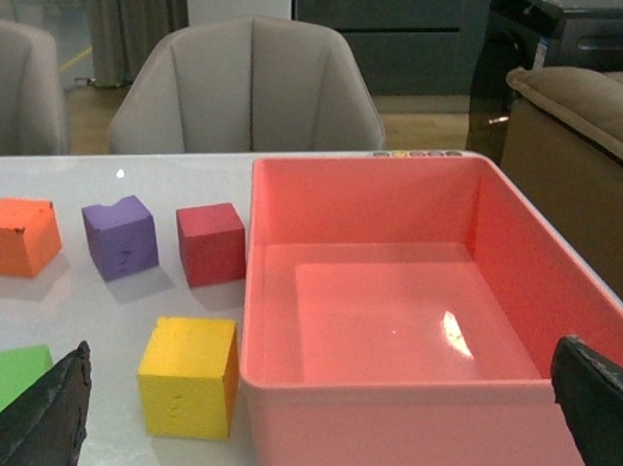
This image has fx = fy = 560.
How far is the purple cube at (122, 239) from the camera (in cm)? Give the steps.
True size: about 7.3 cm
Endpoints: (114, 205), (131, 274)
Apparent size = sqrt((131 - 114)^2 + (274 - 205)^2) = 71 px
Distance = focal length * true size / apparent size = 560 * 7.3 / 71 = 57.6 cm
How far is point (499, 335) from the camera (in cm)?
48.7
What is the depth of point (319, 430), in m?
0.326
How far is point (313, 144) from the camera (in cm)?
103.5
